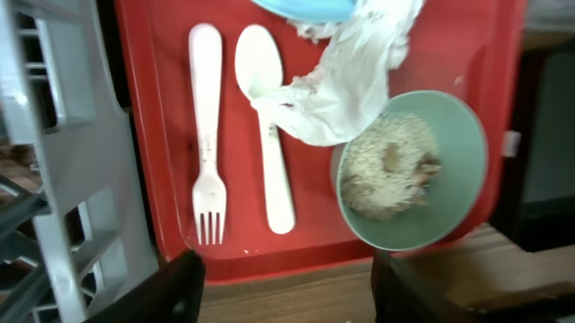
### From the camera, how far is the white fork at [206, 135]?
21.3 cm

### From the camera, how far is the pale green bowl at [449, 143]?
23.2 cm

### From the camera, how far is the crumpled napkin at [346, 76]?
17.0 cm

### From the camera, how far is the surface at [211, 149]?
21.6 cm

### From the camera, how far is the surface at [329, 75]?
18.1 cm

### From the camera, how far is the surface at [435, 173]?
24.4 cm

